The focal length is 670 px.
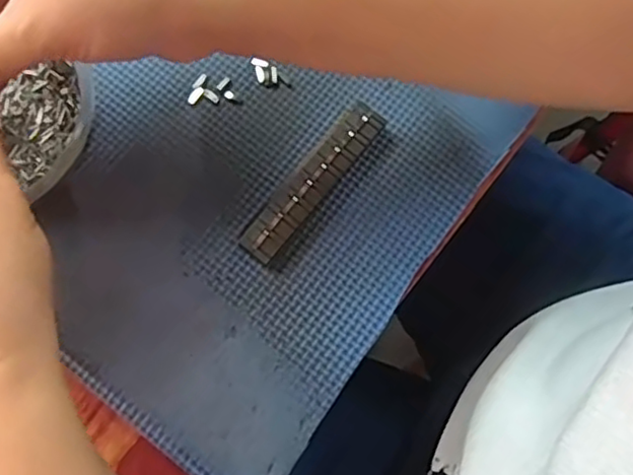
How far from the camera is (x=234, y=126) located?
359mm

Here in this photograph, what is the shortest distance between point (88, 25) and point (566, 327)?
30.3 centimetres

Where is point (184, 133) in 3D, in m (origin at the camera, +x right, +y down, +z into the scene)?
(-0.071, -0.056, 0.356)

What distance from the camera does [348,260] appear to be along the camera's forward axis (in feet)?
1.116

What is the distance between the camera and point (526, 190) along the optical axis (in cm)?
47.6

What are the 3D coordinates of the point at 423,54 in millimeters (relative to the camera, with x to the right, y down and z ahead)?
(43, -73, 266)

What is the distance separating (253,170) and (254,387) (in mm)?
112

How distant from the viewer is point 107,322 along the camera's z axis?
1.073 feet

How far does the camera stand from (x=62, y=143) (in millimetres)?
325

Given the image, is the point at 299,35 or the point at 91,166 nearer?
the point at 299,35

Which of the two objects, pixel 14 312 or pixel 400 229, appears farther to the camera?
pixel 400 229

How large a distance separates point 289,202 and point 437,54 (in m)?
0.108

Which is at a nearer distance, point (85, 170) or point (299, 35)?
point (299, 35)

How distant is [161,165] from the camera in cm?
35.2

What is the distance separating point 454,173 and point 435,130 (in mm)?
25

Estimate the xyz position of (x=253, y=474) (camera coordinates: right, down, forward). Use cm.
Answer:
(-3.0, 11.1, 31.2)

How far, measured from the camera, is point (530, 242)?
0.477 meters

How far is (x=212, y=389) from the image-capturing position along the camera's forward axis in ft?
1.050

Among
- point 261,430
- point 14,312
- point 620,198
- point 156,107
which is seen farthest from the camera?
point 620,198

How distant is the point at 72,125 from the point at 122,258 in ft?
0.229

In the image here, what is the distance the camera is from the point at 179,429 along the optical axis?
31.6 cm

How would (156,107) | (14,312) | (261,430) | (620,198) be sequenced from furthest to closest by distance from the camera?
(620,198), (156,107), (261,430), (14,312)

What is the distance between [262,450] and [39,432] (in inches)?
4.61
